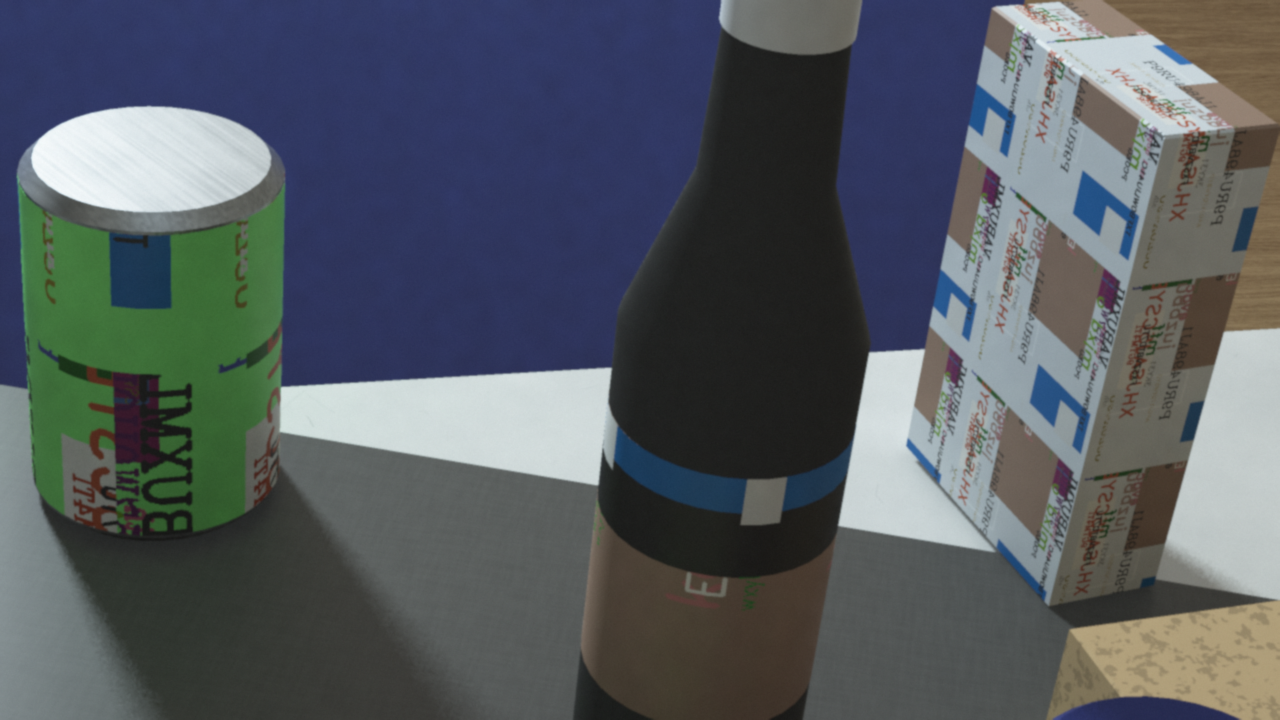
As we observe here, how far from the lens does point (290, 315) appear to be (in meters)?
1.081

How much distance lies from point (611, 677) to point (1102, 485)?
180mm

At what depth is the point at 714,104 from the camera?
48.3 centimetres

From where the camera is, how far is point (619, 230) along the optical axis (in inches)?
43.54

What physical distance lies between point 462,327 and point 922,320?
253 millimetres

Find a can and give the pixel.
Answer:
[153, 319]

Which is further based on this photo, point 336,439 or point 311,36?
point 311,36

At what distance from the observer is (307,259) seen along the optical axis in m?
1.067

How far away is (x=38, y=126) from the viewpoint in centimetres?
99.4

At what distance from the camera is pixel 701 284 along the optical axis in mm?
491

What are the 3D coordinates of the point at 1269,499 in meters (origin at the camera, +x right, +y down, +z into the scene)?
(0.210, 0.047, 0.736)

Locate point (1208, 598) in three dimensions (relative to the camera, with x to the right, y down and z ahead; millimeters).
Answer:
(176, 74, 680)

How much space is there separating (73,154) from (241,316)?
65 millimetres

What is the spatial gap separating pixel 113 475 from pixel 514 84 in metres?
0.454

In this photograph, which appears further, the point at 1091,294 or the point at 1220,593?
the point at 1220,593

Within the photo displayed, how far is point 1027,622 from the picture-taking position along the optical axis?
0.660 meters

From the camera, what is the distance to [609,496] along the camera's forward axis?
52.9 cm

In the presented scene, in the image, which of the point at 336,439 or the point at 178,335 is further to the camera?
the point at 336,439
